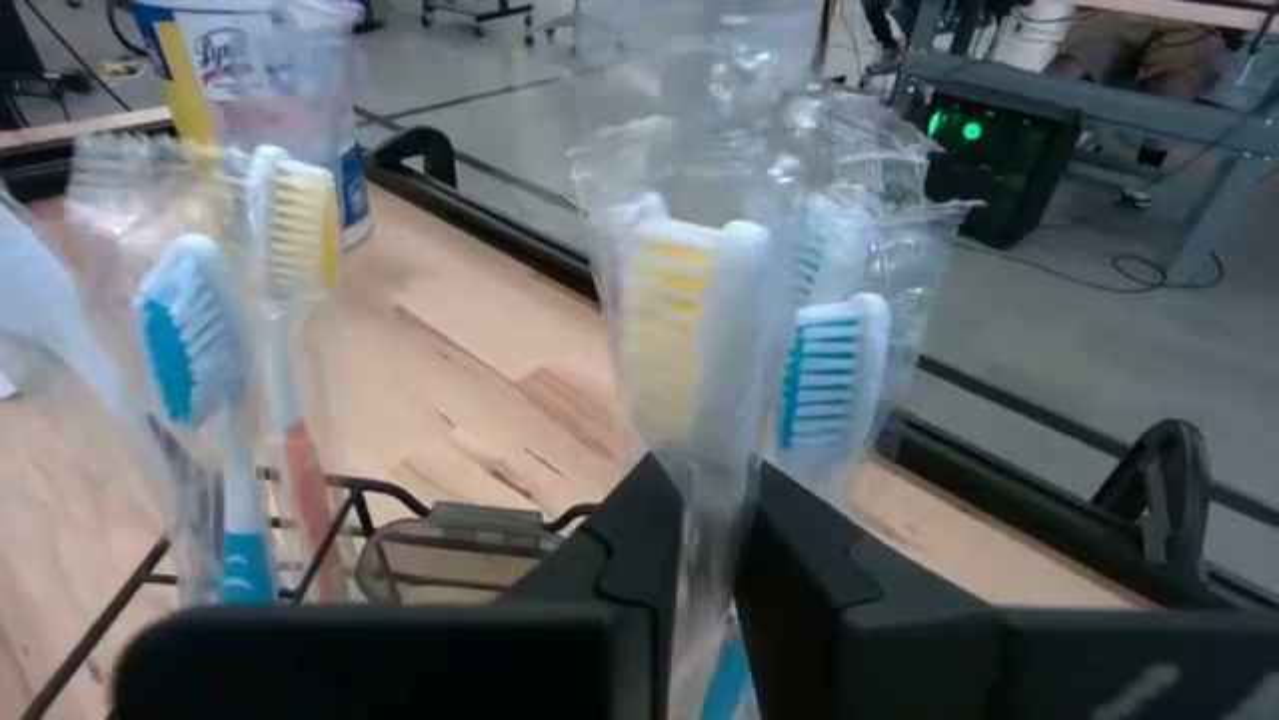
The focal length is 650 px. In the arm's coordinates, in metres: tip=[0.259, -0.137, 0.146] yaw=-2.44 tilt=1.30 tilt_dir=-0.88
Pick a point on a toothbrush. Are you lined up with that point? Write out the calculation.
Toothbrush: pixel (188, 307)
Spot straight below the gripper: (703, 472)
Error right in the image ≈ -0.082 m
Error up in the image ≈ 0.007 m
Image right, in the arm's axes = (cos(yaw), sin(yaw)) = (cos(-2.44), sin(-2.44)) = (-0.764, -0.645)
Image up, in the arm's axes = (-sin(yaw), cos(yaw)) = (0.645, -0.764)
Move = error right × image right + error up × image up = -0.082 × (-0.764, -0.645) + 0.007 × (0.645, -0.764) = (0.067, 0.048) m
New position = tip + move = (0.259, -0.137) + (0.067, 0.048) = (0.326, -0.089) m
Distance to move = √(0.067² + 0.048²) = 0.082 m
Lined up (within 0.02 m)? 0.082 ≥ 0.02, so no
